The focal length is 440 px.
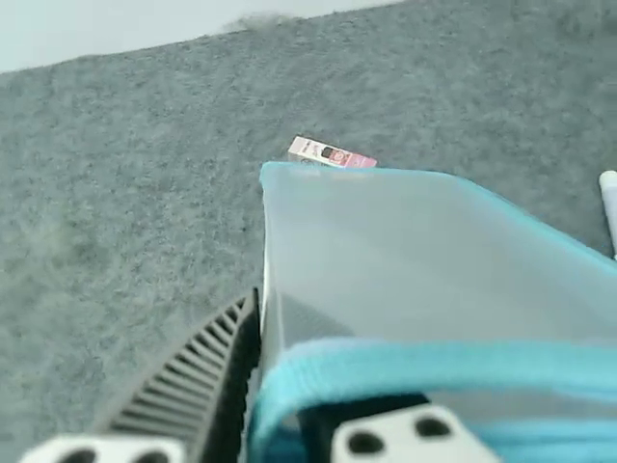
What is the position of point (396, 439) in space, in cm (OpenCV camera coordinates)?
(1.5, 3.2, 6.8)

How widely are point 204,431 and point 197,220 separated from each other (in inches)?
7.51

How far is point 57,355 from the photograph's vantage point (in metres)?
0.22

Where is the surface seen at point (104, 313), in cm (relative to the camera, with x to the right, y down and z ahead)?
(-10.3, 4.2, 22.9)

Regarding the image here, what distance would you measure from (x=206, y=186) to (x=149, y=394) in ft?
0.65

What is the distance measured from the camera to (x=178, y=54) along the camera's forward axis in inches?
13.09

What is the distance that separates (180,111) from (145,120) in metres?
0.03

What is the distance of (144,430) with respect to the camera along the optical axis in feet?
0.25

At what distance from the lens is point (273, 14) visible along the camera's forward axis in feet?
1.14

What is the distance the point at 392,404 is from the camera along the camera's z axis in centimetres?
8.1

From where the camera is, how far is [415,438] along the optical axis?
69 millimetres

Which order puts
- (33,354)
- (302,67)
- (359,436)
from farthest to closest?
(302,67) → (33,354) → (359,436)

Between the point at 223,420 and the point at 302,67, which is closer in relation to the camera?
the point at 223,420

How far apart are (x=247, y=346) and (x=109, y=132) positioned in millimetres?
237

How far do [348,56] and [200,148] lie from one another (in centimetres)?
13.4

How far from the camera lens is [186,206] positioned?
0.26m

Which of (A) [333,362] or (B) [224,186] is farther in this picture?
(B) [224,186]

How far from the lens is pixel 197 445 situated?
0.245 feet

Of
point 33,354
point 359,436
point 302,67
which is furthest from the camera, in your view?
point 302,67

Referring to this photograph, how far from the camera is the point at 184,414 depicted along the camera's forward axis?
0.08 meters

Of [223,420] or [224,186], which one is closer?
[223,420]

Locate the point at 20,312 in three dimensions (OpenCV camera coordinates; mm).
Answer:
(-146, 42, 228)
